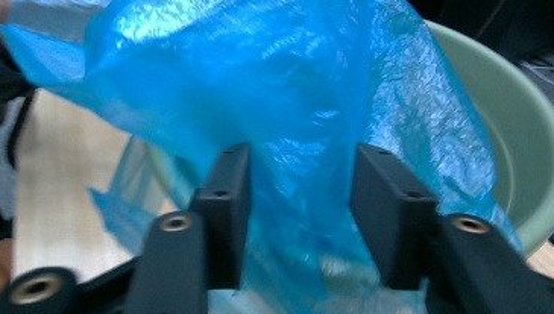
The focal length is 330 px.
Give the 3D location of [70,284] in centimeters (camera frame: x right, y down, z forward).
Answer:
(-3.5, 2.2, 5.5)

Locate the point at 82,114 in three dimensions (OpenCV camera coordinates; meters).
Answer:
(-0.272, -0.060, 0.454)

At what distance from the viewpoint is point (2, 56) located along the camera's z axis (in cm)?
26.3

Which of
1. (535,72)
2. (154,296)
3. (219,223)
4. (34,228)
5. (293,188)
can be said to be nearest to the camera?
(154,296)

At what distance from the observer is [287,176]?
12.0cm

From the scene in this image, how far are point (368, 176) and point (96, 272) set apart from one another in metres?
0.309

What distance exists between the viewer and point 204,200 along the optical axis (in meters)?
0.070

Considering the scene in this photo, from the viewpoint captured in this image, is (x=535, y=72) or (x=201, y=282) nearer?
(x=201, y=282)

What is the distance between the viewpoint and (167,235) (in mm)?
63

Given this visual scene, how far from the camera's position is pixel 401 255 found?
75 mm

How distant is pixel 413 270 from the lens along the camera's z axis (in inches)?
2.97

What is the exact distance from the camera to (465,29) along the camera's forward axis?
143.3 centimetres

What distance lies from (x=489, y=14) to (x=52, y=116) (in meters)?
1.541

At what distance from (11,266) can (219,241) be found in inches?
15.71

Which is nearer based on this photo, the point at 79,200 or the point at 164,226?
the point at 164,226

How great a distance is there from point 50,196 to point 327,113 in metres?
0.364

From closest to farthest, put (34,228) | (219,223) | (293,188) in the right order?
1. (219,223)
2. (293,188)
3. (34,228)

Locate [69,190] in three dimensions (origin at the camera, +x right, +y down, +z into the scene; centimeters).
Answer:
(-23.5, 3.8, 36.6)

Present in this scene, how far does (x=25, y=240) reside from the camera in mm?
324

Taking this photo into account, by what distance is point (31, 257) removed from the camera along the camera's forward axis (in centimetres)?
31.3

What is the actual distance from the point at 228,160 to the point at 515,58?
6.319ft

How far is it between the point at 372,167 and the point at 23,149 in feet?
1.544
